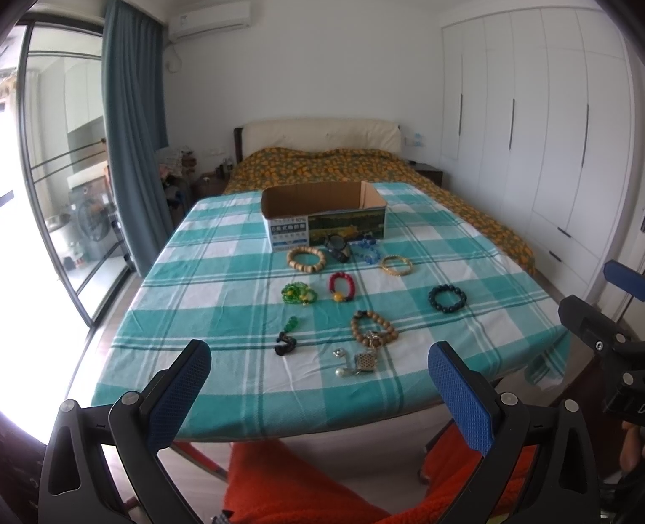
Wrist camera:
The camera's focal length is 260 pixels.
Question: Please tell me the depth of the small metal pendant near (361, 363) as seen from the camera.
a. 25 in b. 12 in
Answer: b.

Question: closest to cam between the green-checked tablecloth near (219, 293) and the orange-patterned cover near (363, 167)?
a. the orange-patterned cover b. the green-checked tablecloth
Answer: b.

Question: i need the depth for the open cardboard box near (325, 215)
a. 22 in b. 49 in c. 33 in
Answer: a.

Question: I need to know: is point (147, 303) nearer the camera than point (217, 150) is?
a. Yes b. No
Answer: a.

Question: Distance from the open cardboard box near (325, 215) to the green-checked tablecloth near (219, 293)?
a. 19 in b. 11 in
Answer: b.

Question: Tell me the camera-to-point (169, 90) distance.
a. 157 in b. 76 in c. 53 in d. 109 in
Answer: b.

